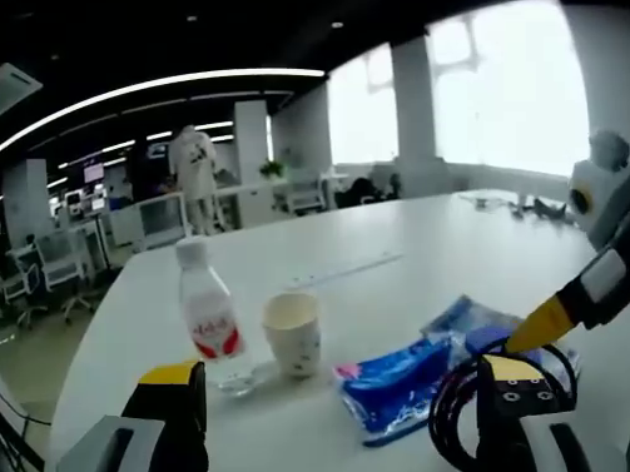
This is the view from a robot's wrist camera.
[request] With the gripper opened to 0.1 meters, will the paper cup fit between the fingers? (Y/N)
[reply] Y
